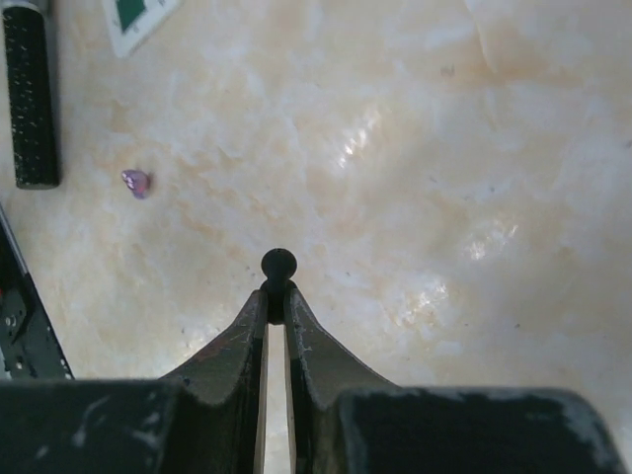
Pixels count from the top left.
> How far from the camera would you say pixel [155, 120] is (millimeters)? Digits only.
354
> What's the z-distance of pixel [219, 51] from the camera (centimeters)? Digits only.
31.3
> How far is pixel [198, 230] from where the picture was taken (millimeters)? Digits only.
326
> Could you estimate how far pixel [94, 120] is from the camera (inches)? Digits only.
16.0
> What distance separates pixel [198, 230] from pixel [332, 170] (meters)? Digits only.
0.124
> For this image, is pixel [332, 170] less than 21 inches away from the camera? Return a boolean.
True
